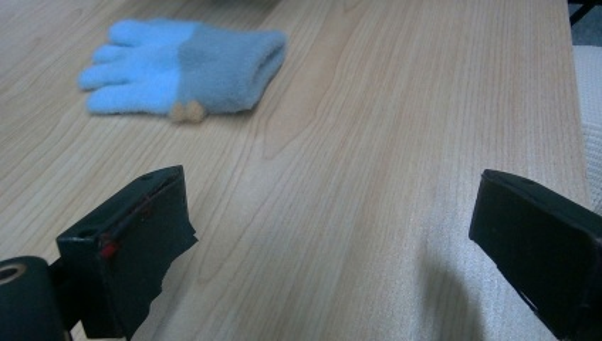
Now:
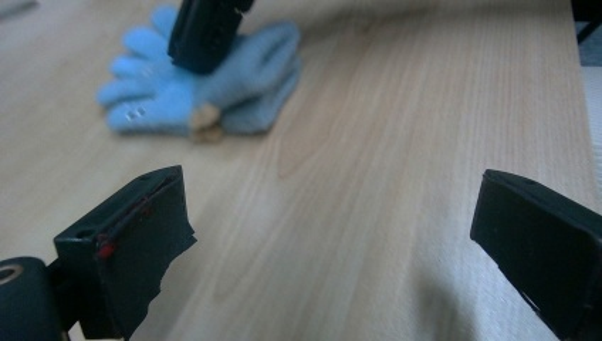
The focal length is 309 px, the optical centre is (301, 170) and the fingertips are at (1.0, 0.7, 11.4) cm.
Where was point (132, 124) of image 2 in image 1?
[113, 107]
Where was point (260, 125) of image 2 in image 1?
[244, 104]
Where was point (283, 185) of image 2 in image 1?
[268, 166]
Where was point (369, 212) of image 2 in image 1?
[356, 193]
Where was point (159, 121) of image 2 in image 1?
[142, 106]
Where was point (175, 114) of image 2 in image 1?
[158, 100]
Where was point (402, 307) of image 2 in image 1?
[389, 289]
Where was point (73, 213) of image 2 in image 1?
[48, 198]
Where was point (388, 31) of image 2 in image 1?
[378, 8]
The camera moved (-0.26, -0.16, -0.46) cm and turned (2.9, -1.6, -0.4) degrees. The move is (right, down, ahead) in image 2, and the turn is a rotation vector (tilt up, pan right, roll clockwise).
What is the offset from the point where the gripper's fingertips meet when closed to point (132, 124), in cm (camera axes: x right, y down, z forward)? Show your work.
Match in image 1: (113, 107)
Lens distortion: small
Corrected for the turn = (113, 107) rotated by (-2.9, 1.6, 0.4) degrees = (127, 123)
Disparity in x = 127 - 132 = -5 px, too small to triangulate
Depth by eye ≈ 17.8 cm
Right of the camera = (x - centre x) · depth / focal length = (132 - 301) · 17.8 / 309 = -9.7 cm
Down from the camera = (y - centre y) · depth / focal length = (124 - 170) · 17.8 / 309 = -2.6 cm
From the fingertips = (right, down, depth) - fingertips = (-9.7, -2.6, 17.8) - (1.0, 0.7, 11.4) = (-10.7, -3.3, 6.4) cm
If I closed now, would that point be between the fingertips? no
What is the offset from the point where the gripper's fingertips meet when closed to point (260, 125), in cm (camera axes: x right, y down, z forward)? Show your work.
Match in image 1: (244, 104)
Lens distortion: small
Corrected for the turn = (244, 104) rotated by (-2.9, 1.6, 0.4) degrees = (254, 120)
Disparity in x = 254 - 260 = -6 px, too small to triangulate
Depth by eye ≈ 15.8 cm
Right of the camera = (x - centre x) · depth / focal length = (260 - 301) · 15.8 / 309 = -2.1 cm
Down from the camera = (y - centre y) · depth / focal length = (125 - 170) · 15.8 / 309 = -2.3 cm
From the fingertips = (right, down, depth) - fingertips = (-2.1, -2.3, 15.8) - (1.0, 0.7, 11.4) = (-3.1, -3.0, 4.4) cm
If I closed now, would that point be between the fingertips? no
